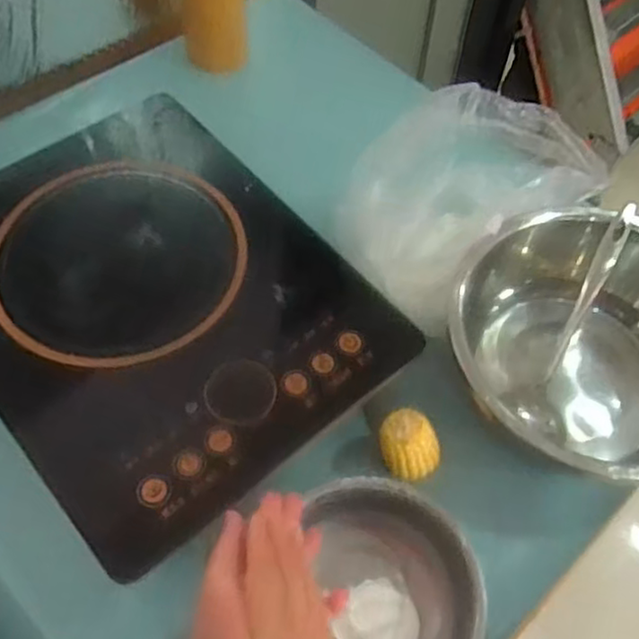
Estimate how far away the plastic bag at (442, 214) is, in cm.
66.5
